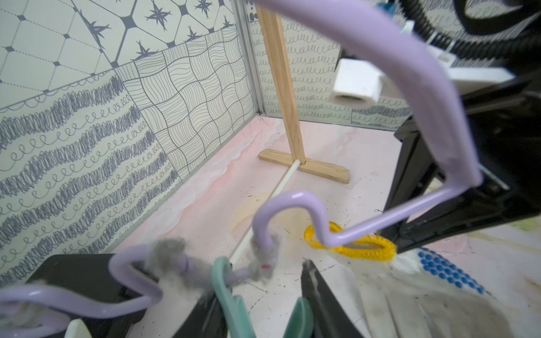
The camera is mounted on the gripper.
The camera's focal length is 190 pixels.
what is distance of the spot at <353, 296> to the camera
It's roughly 24.9 centimeters from the lens.
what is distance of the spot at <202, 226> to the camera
It's roughly 37.9 centimeters from the lens.
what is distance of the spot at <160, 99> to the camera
It's roughly 43.8 centimeters from the lens.
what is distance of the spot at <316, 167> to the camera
It's roughly 41.7 centimeters from the lens.
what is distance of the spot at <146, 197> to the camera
It's roughly 45.3 centimeters from the lens.
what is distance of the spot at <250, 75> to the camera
It's roughly 67.9 centimeters from the lens.
